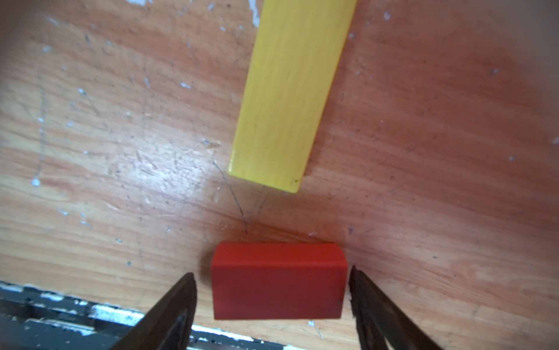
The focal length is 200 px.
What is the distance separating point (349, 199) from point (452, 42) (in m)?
0.072

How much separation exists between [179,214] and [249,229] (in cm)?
3.4

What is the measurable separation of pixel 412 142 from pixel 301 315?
0.089 metres

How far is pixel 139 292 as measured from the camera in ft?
0.342

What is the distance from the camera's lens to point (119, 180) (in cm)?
8.9

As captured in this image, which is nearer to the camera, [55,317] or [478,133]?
[478,133]

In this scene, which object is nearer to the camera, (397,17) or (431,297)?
(397,17)

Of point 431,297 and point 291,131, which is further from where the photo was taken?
point 431,297

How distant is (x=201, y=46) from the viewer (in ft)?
0.251

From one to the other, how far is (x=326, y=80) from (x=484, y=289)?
142 millimetres

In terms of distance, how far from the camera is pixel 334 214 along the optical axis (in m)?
0.096

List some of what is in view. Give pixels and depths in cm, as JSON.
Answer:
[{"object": "dark red block", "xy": [278, 281], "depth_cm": 8.6}]

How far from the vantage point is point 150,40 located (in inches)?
2.98

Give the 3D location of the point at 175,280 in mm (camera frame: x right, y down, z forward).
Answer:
(-52, 53, 103)

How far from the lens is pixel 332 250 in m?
0.094

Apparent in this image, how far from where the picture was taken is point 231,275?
0.085 m

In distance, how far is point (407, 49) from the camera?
7.9 cm

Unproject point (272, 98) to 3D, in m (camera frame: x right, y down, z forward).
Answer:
(0.000, -0.024, 0.068)
